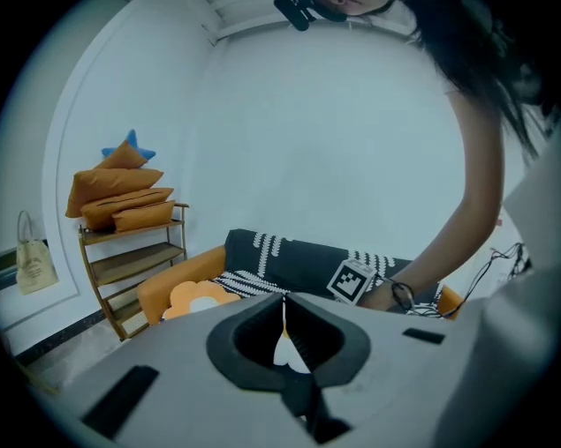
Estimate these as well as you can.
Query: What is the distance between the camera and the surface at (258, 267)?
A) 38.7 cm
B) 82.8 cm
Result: B)
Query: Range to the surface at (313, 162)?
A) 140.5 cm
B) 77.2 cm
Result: B)
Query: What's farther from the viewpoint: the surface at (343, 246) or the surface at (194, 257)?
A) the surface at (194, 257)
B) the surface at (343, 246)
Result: B)
